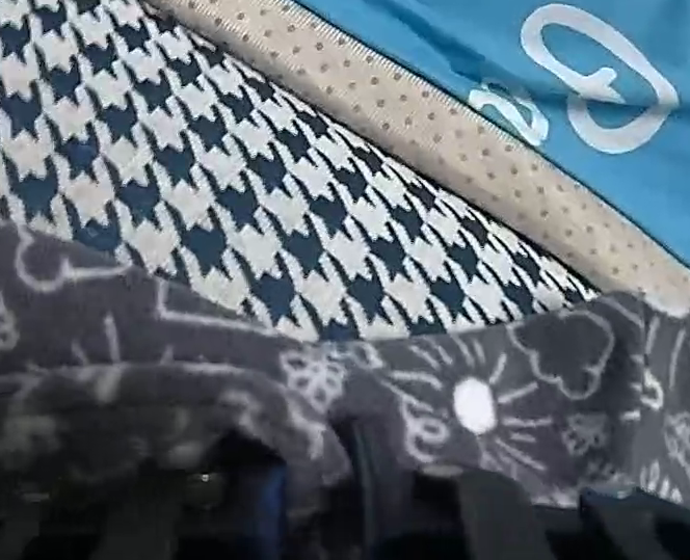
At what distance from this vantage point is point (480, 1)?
0.303 meters

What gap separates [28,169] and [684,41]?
25.4 cm

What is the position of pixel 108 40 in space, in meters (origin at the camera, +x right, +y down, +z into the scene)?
(-0.086, -0.087, 0.265)

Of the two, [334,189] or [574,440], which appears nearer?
[574,440]

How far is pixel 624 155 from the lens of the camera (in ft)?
1.033

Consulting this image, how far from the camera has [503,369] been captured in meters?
0.227

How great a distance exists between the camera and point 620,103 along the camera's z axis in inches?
11.98

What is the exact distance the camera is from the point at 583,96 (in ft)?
1.004

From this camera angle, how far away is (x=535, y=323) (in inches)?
9.60

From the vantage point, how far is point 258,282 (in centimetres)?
23.1

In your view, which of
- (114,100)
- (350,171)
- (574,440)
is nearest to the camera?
(574,440)

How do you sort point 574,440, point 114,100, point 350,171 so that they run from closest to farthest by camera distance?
point 574,440 < point 114,100 < point 350,171

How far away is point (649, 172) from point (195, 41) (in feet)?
0.649

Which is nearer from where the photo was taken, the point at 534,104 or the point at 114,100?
the point at 114,100

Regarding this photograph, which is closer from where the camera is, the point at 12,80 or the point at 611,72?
the point at 12,80

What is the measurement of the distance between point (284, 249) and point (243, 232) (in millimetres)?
14

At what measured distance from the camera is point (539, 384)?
225 mm

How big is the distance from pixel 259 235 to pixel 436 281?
65 mm

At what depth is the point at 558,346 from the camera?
23.4cm

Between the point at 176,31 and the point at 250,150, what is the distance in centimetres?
6.9

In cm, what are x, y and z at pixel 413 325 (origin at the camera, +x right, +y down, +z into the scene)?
(2.2, 1.5, 24.8)

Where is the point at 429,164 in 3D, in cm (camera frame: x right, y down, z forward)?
(3.4, -4.5, 30.5)

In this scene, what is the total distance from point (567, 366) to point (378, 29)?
15.7cm
